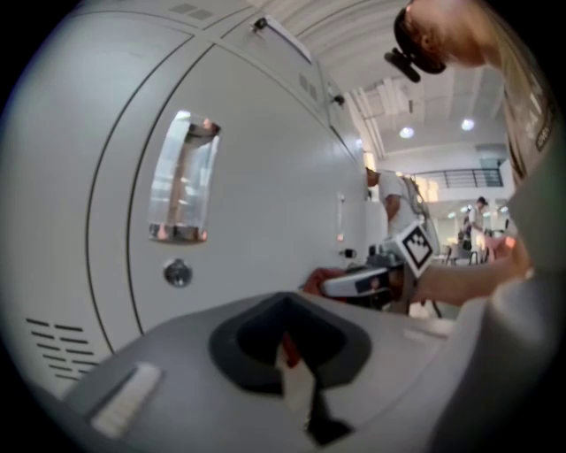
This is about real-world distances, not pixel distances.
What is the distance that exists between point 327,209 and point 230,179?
0.604ft

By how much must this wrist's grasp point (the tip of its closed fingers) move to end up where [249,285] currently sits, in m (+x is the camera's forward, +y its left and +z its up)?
(0.014, 0.042, -0.004)

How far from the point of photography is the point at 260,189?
0.14 m

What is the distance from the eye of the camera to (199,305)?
0.293 ft

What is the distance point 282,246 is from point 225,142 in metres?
0.12

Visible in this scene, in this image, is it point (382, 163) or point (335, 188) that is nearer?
point (335, 188)

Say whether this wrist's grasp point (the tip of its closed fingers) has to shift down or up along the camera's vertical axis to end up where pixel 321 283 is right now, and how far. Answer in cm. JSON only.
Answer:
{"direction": "down", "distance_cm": 3.2}

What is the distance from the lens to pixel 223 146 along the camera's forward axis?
105 millimetres

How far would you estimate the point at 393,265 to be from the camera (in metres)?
0.15

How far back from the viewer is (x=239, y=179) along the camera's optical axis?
0.12 meters

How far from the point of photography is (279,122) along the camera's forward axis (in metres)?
0.16

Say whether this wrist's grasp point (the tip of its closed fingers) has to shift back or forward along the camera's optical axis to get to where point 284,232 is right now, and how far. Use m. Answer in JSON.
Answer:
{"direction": "forward", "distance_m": 0.049}

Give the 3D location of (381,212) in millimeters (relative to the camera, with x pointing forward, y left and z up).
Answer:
(475, -397, 60)

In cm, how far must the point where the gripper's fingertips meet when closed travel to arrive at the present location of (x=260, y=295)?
4.5

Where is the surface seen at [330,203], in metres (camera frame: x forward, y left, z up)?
(0.251, -0.089, 0.047)

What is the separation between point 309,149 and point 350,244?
262mm

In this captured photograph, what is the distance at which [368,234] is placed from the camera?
19.11 inches

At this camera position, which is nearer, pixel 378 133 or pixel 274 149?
pixel 274 149

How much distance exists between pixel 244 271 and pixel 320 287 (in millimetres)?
125

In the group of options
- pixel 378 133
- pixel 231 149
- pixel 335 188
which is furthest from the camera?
pixel 378 133

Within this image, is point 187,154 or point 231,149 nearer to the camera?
point 187,154

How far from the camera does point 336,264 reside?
26.9 cm

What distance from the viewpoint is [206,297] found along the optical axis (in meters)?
0.09

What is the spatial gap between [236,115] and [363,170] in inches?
24.48

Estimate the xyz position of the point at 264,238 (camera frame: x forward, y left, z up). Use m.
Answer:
(0.139, 0.021, -0.012)

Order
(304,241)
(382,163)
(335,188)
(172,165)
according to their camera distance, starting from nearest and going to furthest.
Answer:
(172,165) < (304,241) < (335,188) < (382,163)

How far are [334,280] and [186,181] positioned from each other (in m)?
0.21
